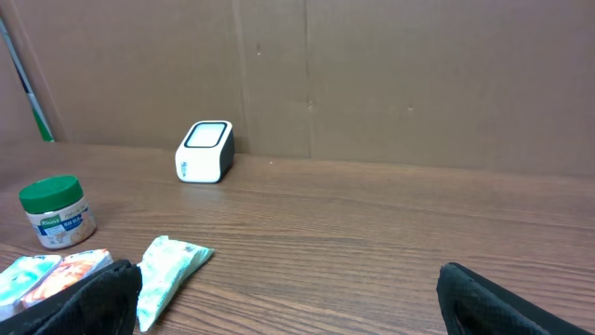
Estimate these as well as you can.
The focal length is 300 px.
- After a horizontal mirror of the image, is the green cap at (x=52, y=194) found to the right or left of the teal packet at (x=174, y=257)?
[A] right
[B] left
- [A] right
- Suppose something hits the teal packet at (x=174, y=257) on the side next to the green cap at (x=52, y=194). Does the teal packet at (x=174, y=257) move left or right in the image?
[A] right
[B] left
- [A] right
